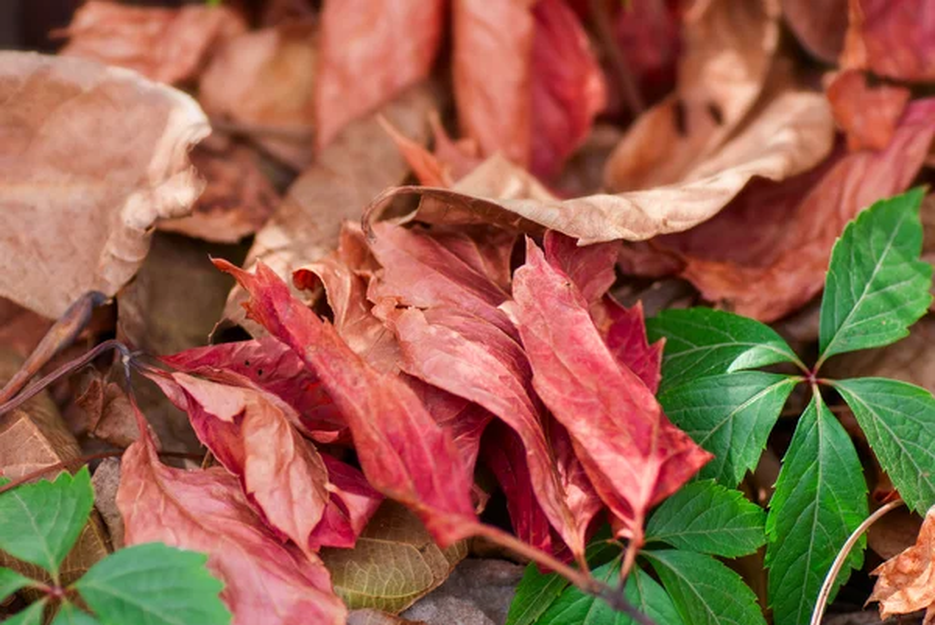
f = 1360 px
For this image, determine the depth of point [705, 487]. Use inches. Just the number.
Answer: 13.6
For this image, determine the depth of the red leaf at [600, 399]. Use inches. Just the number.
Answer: 13.0
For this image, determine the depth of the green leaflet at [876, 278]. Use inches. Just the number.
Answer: 14.8
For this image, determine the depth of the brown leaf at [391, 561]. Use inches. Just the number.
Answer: 13.5
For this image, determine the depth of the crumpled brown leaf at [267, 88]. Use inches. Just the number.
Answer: 19.4
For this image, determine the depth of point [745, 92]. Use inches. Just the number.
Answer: 19.5
